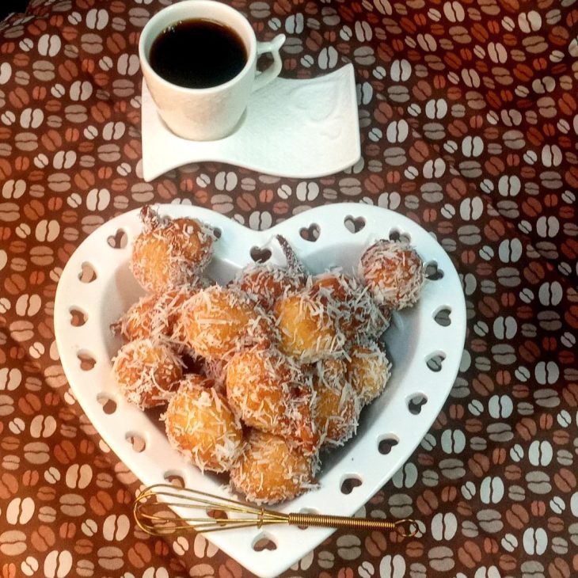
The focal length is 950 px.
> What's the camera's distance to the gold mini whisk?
46.5 cm
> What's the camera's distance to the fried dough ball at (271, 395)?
44.8 cm
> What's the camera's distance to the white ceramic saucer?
61.5 cm
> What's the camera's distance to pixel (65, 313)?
51.1 cm
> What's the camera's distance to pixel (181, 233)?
51.4 cm
